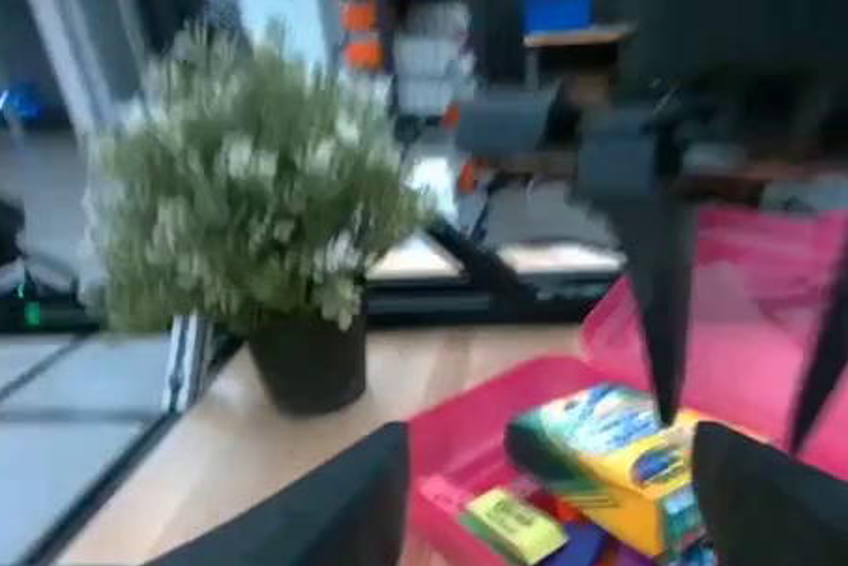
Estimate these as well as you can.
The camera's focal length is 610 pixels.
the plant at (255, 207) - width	149 mm
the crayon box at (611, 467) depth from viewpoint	248 mm
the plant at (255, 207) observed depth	287 mm
